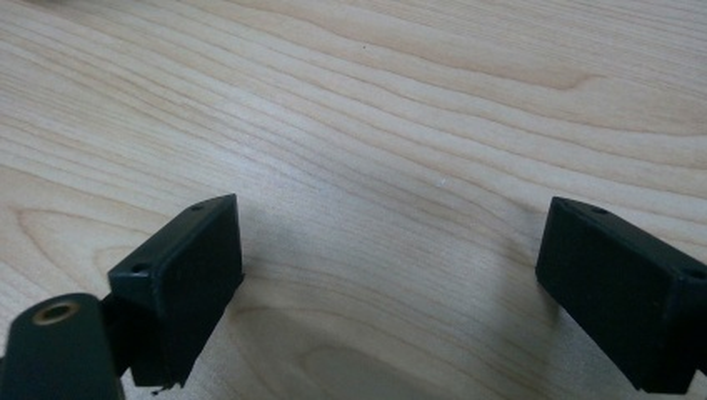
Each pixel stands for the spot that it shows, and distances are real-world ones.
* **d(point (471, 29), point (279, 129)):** 8.9 centimeters
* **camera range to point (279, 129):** 12.3 centimeters
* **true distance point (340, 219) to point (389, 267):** 2.0 centimeters
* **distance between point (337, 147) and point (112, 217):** 7.2 centimeters
